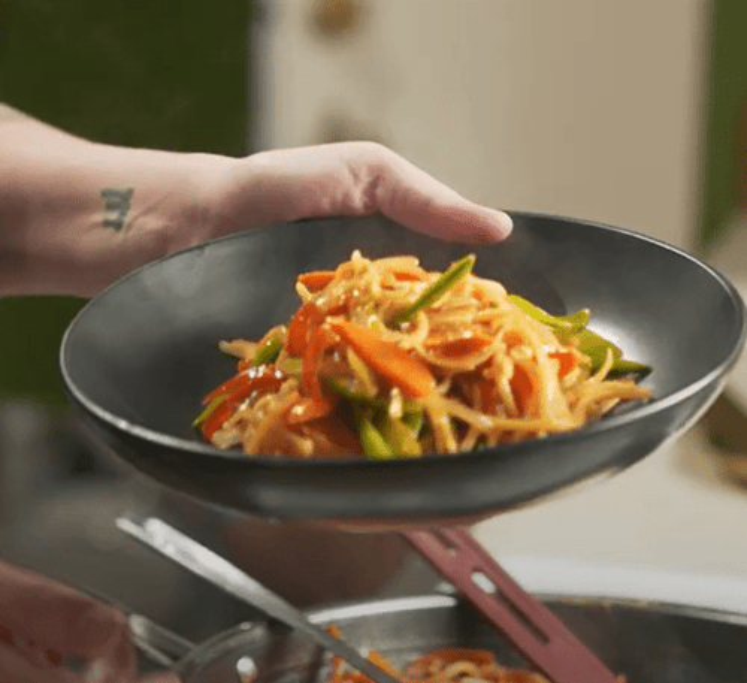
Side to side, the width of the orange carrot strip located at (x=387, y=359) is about 1 cm.
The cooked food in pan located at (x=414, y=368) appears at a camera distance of 54 cm.
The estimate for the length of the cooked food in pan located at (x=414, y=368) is 15 cm.
